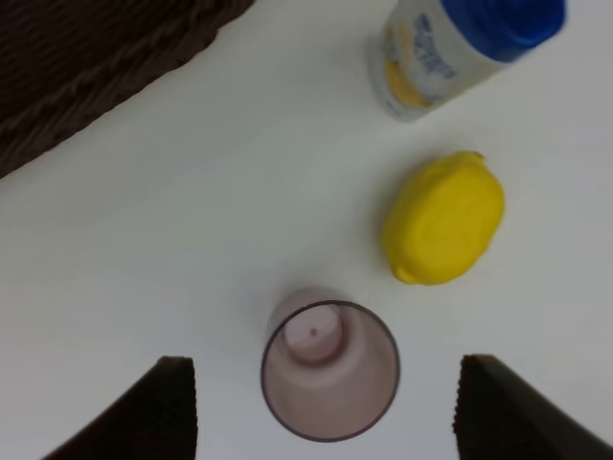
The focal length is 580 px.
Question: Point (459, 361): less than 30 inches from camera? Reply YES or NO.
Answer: YES

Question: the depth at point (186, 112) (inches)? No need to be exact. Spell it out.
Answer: Fourteen inches

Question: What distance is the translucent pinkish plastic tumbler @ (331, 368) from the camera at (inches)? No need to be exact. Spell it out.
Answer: Fifteen inches

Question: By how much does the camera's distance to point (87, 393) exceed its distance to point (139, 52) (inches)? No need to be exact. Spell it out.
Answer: Four inches

